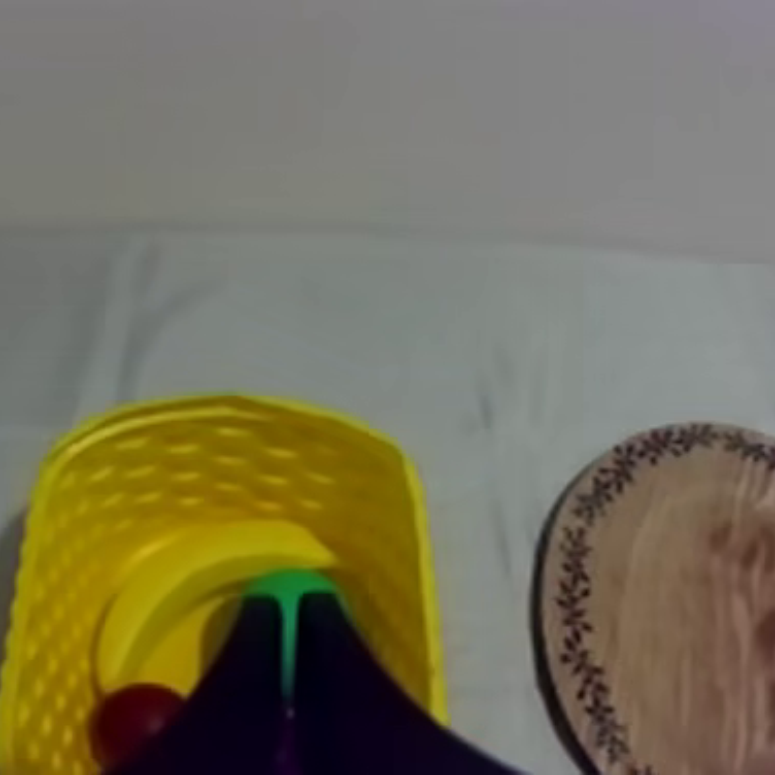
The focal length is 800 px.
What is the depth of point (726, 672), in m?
0.401
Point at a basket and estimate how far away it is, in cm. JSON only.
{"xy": [180, 460], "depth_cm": 42.2}
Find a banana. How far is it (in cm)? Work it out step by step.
Pixel: (229, 553)
Edges: (97, 640), (296, 525)
Size in pixels = √((296 − 97)² + (640 − 525)²) = 230 px
True size ≈ 12.9 cm
Distance from the camera = focal length × true size ÷ size in pixels = 800 × 12.9 ÷ 230 = 44.9 cm
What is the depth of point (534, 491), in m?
0.491
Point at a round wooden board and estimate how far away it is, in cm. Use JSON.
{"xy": [738, 658], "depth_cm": 40.6}
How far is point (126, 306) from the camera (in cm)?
58.5
